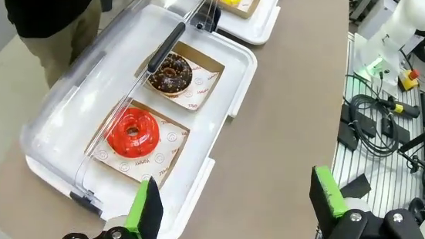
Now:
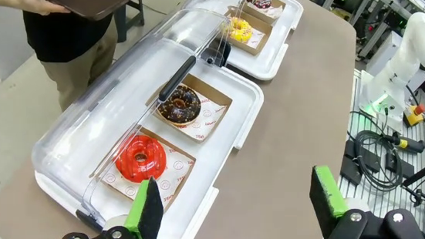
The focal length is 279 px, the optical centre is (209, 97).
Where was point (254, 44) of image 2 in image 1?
[244, 7]
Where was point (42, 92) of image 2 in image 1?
[30, 69]
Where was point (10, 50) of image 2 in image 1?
out of view
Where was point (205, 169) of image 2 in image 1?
[200, 140]
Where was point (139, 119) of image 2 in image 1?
[129, 91]
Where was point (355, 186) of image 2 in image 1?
[351, 151]
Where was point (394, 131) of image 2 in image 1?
[389, 95]
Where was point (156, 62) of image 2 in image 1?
[144, 31]
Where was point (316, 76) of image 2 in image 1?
[310, 39]
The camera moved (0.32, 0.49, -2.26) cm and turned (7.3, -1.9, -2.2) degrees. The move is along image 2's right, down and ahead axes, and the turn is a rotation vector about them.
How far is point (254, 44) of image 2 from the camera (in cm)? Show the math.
Same point in image 1: (244, 7)
Lens distortion: small
Corrected for the turn = (244, 7) rotated by (-7.3, 1.9, 2.2) degrees = (255, 46)
Disparity in y = 46 - 44 = 2 px, too small to triangulate
Estimated depth ≈ 77.6 cm
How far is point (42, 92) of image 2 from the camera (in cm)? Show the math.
Same point in image 1: (30, 69)
Lens distortion: too large to triangulate
Estimated depth ≈ 150.0 cm
